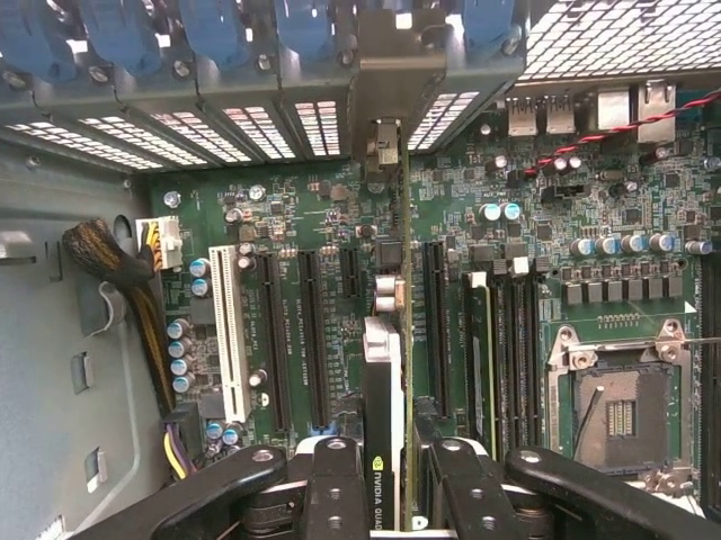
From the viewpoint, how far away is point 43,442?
14.3 cm

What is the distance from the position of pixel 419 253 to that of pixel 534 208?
0.205ft

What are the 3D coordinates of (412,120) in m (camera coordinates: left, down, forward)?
(-0.018, -0.053, 0.151)

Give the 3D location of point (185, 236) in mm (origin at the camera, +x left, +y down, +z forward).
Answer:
(87, -19, 220)

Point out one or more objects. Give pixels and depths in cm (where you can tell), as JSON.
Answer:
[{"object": "bare CPU socket", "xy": [621, 416], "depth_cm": 23.1}, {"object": "gpu", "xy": [383, 384]}, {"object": "green motherboard", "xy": [305, 214], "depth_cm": 22.1}]

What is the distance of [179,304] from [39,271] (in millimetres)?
79

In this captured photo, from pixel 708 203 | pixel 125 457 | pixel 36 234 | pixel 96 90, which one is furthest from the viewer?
pixel 708 203

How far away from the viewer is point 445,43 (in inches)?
4.24

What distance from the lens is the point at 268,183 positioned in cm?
21.9

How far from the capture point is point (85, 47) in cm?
10.5

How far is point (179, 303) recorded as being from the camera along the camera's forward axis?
0.22 m

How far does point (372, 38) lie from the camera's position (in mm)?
105

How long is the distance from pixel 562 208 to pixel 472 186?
48 millimetres

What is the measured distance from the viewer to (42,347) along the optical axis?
14.6cm

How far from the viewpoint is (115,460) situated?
18.4 centimetres

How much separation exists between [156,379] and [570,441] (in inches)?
8.48

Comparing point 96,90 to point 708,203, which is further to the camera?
point 708,203

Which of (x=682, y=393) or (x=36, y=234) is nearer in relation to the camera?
(x=36, y=234)
